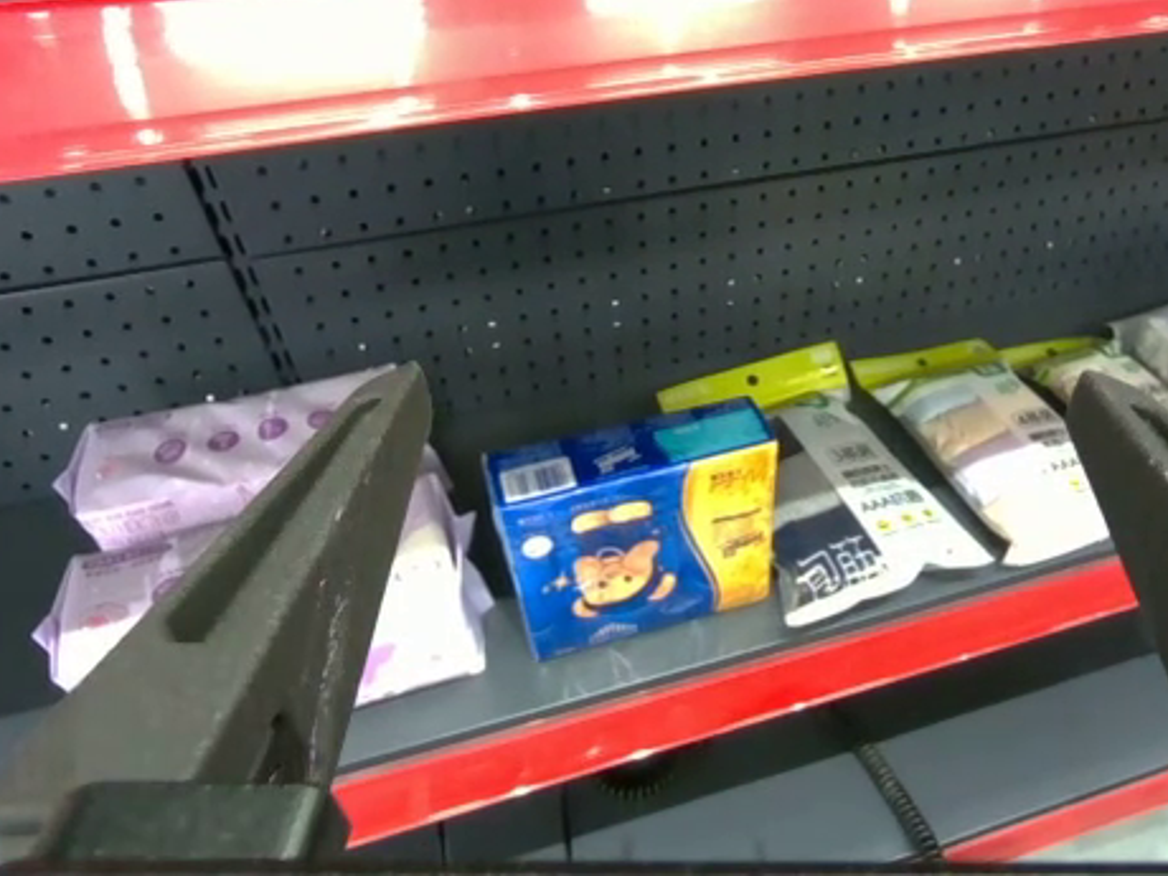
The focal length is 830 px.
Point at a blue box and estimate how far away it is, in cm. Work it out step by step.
Pixel: (628, 504)
Edges: (508, 558), (773, 499)
Span in pixels = sqrt((773 - 508)^2 + (558 - 499)^2) = 271 px
True span: about 15.7 cm
Depth = focal length * true span / span in pixels = 830 * 15.7 / 271 = 48.1 cm
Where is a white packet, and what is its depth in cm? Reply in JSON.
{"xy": [983, 422], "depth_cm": 64.6}
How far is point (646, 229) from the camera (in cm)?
62.7
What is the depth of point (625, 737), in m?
0.52
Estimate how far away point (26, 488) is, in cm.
63.1
